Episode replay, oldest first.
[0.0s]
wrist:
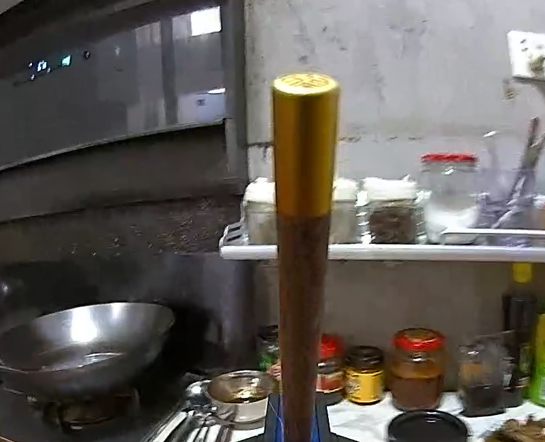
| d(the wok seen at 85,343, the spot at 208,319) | 263 millimetres. |
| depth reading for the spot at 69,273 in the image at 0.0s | 878 millimetres. |
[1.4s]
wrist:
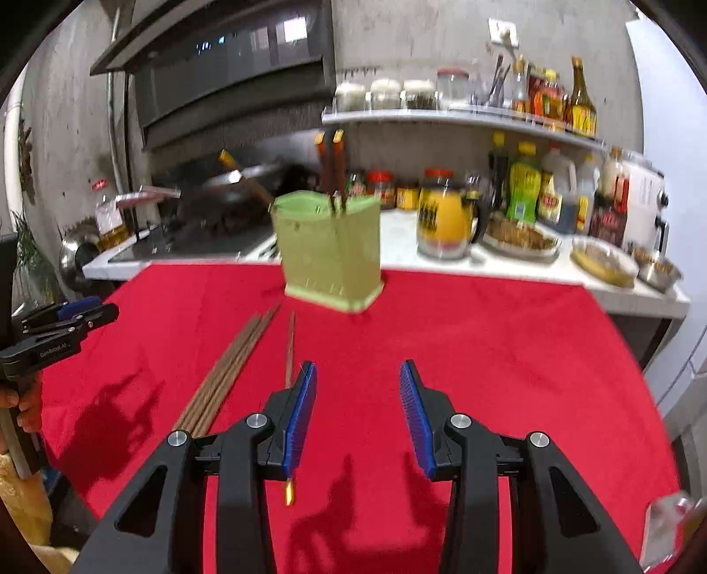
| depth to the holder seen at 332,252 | 324 millimetres. |
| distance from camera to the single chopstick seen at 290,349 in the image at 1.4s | 301 millimetres. |
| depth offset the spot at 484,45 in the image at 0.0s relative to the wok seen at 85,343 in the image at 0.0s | -141 millimetres. |
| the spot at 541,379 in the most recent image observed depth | 233 millimetres. |
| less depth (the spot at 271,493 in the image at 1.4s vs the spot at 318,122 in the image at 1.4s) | The spot at 271,493 in the image at 1.4s. |
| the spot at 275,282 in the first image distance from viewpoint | 753 millimetres. |
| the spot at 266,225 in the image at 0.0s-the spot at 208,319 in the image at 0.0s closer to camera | The spot at 266,225 in the image at 0.0s. |
